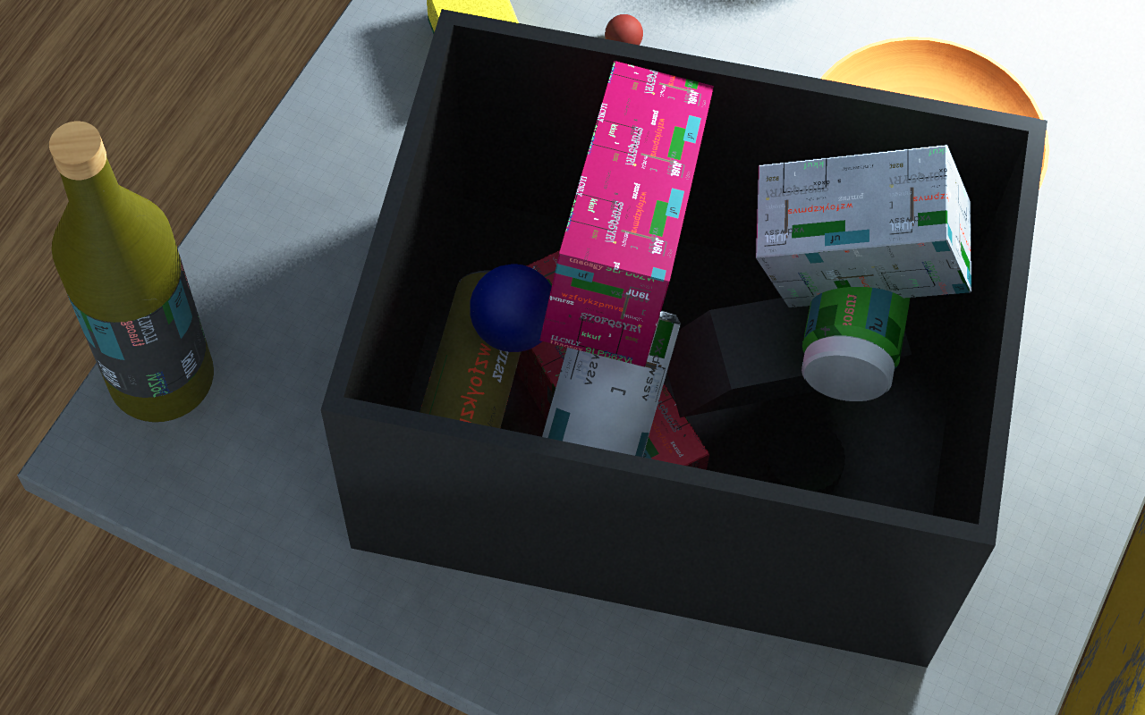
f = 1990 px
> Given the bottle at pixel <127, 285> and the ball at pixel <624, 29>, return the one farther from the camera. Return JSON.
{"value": "ball"}
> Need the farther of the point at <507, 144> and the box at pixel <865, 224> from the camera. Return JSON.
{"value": "point at <507, 144>"}
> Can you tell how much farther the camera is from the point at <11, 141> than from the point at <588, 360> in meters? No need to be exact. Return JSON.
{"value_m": 1.1}
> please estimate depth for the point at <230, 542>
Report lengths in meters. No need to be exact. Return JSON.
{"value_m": 1.4}
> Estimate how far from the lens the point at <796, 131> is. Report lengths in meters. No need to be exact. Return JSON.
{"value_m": 1.3}
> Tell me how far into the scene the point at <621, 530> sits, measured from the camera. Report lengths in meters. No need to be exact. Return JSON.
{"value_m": 1.2}
